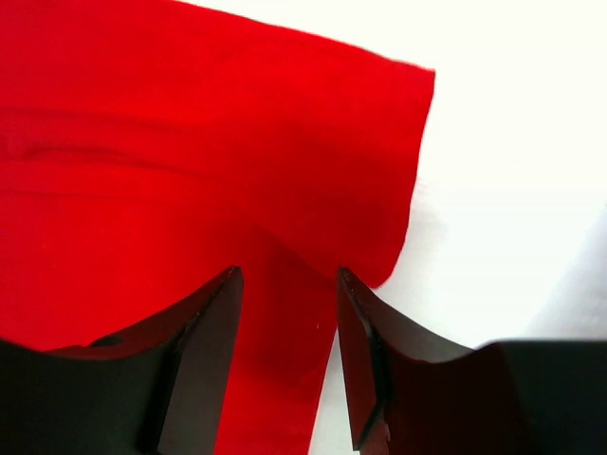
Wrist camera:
Q1. What distance is the spot at (566, 144) from the camera at? Report lengths in m. Use a full sentence.
A1. Measured from the camera, the spot at (566, 144) is 0.178 m away.

Q2. What distance is the spot at (27, 292) from the camera at? Report lengths in m. Use a full sentence.
A2. Measured from the camera, the spot at (27, 292) is 0.190 m away.

Q3. What distance is the spot at (422, 354) from the camera at? Report lengths in m. Use a full sentence.
A3. Measured from the camera, the spot at (422, 354) is 0.065 m away.

Q4. What distance is the spot at (292, 435) from the camera at? Report lengths in m. Use a full sentence.
A4. Measured from the camera, the spot at (292, 435) is 0.209 m away.

Q5. What distance is the spot at (312, 183) from the camera at? Report lengths in m. Use a full sentence.
A5. Measured from the camera, the spot at (312, 183) is 0.179 m away.

Q6. What distance is the spot at (236, 431) from the camera at? Report lengths in m. Use a full sentence.
A6. Measured from the camera, the spot at (236, 431) is 0.208 m away.

Q7. Tell me the distance between the camera and the spot at (398, 62). Report lengths in m. Use a full sentence.
A7. Relative to the camera, the spot at (398, 62) sits at a depth of 0.169 m.

